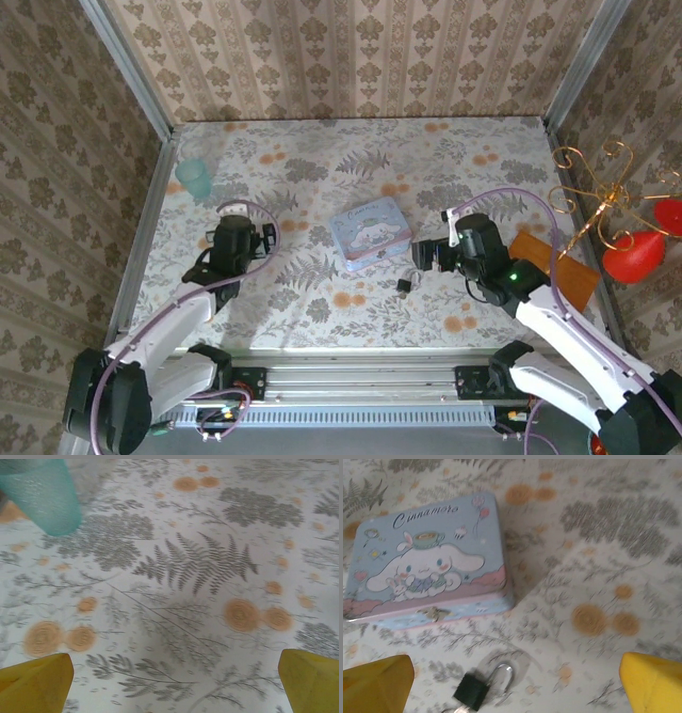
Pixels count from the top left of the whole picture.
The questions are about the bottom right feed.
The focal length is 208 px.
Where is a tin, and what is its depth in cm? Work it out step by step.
Position in the image: (423, 565)
Opposite edges: (346, 580), (502, 549)
Size in the image = sqrt((502 - 346)^2 + (580 - 549)^2) = 159 px
True size: about 17.3 cm
Depth = focal length * true size / size in the image = 208 * 17.3 / 159 = 22.6 cm
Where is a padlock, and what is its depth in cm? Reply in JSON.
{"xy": [471, 692], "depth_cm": 22.0}
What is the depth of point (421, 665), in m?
0.25
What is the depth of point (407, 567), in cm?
21.7
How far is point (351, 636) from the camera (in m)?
0.28
